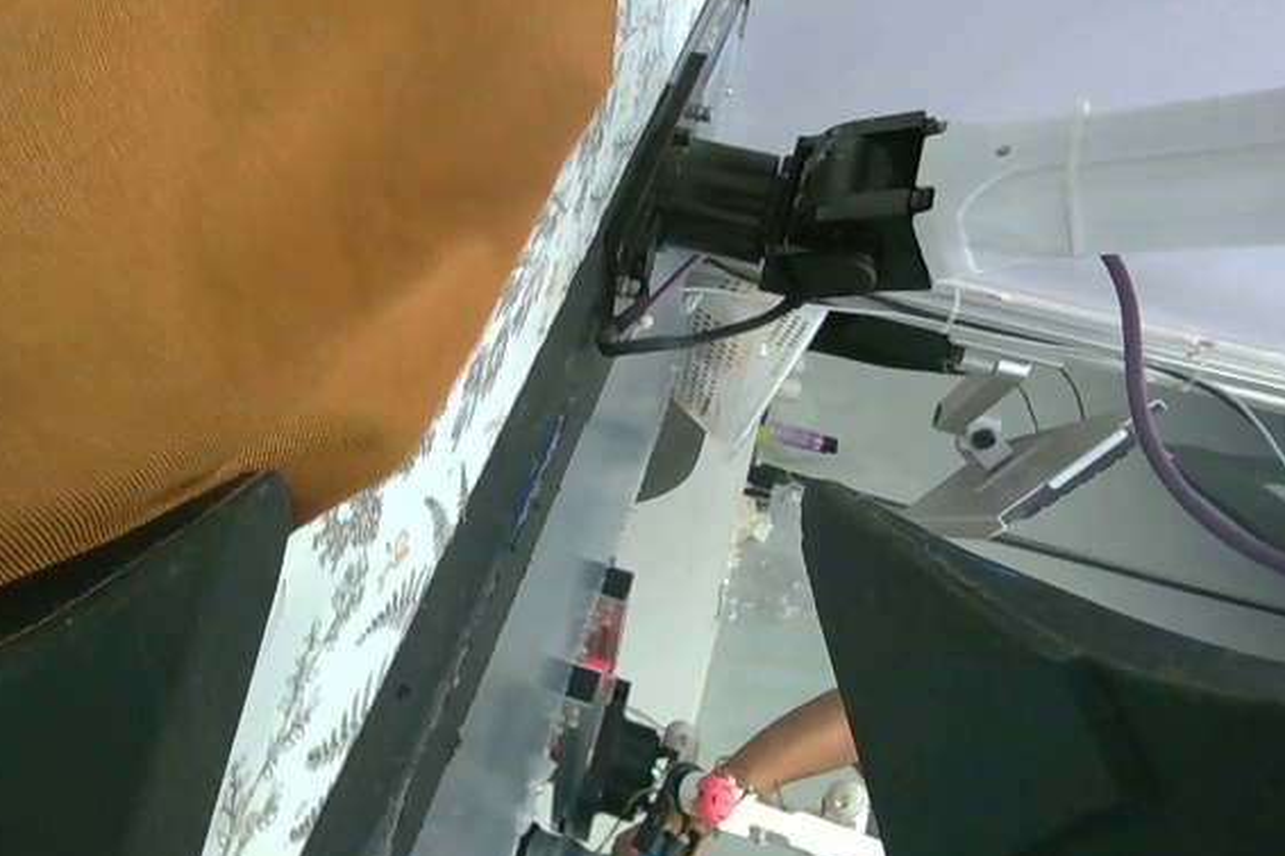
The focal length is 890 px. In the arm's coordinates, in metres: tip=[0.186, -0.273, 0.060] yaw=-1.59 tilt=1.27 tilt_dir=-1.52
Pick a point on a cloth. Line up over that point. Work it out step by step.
Cloth: pixel (214, 119)
Going straight down, the gripper lands at: (326, 439)
Gap right in the image: about -0.001 m
Gap up in the image: about 0.063 m
Image right, in the arm's axes = (cos(yaw), sin(yaw)) = (cos(-1.59), sin(-1.59)) = (-0.019, -1.000)
Image up, in the arm's axes = (-sin(yaw), cos(yaw)) = (1.000, -0.019)
Move = gap right * image right + gap up * image up = -0.001 * (-0.019, -1.000) + 0.063 * (1.000, -0.019) = (0.063, 0.000) m
New position = tip + move = (0.186, -0.273) + (0.063, 0.000) = (0.249, -0.273) m
Length of the move = sqrt(0.063^2 + 0.000^2) = 0.063 m
Lined up before moving (within 0.02 m)? 0.063 >= 0.02, so no
